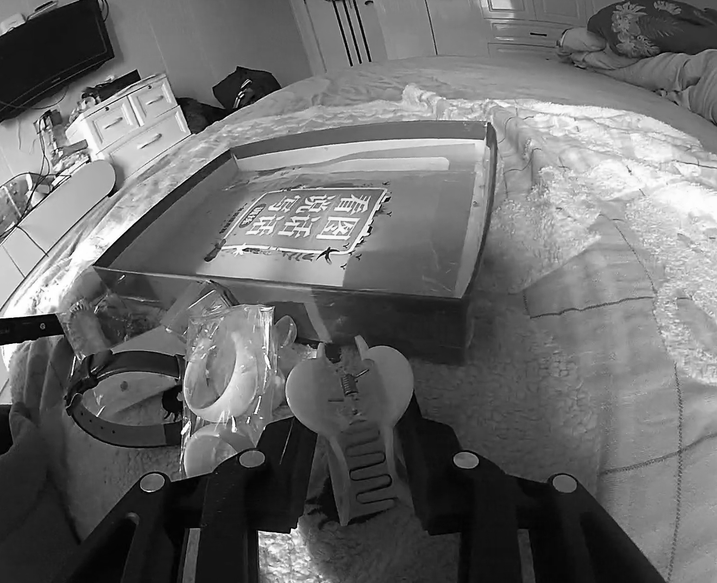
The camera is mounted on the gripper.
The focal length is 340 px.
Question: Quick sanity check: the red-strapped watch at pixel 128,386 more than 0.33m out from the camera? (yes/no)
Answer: No

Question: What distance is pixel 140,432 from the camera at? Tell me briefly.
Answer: About 0.129m from the camera.

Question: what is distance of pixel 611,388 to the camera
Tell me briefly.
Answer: It's 0.099m away.

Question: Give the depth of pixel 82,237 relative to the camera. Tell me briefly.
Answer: 0.453m or so.

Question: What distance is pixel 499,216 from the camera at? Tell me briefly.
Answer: Maybe 0.205m.

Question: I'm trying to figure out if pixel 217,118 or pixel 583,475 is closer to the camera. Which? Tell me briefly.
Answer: Going with pixel 583,475.

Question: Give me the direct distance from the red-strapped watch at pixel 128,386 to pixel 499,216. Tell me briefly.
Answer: I'd say 0.254m.

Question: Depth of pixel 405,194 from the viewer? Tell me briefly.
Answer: Depth: 0.248m.

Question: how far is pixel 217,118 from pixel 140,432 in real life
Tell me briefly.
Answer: 1.944m

